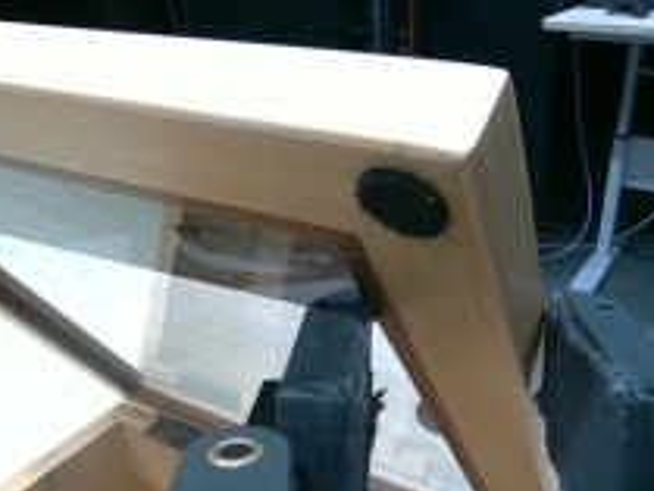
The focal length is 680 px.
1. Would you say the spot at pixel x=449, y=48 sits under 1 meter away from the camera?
nope
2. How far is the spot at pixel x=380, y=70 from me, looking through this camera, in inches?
3.0 inches
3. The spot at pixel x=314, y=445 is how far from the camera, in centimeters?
7.2 centimeters
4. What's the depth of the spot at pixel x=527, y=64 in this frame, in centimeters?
182.4 centimeters
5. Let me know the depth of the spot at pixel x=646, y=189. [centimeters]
176.2 centimeters
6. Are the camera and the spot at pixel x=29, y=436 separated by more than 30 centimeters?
yep
